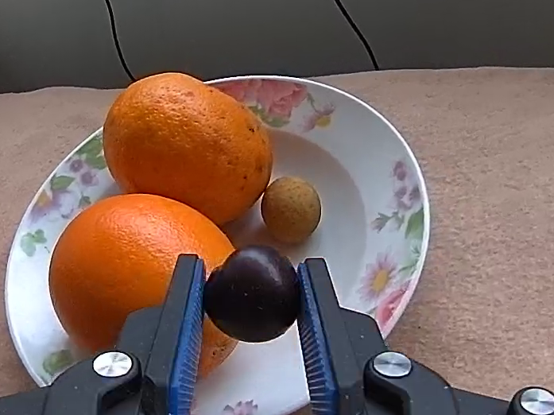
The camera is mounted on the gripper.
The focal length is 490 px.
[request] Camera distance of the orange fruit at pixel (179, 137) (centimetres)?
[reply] 17.8
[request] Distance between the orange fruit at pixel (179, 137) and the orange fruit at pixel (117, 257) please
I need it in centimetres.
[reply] 5.4
